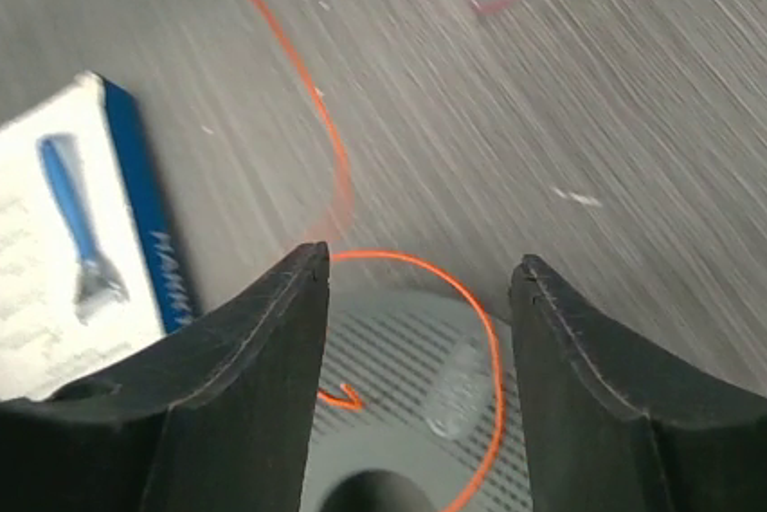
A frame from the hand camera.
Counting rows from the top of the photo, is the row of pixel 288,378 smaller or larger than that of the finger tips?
larger
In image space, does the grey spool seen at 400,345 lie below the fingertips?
yes
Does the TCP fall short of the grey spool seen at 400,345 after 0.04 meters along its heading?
yes
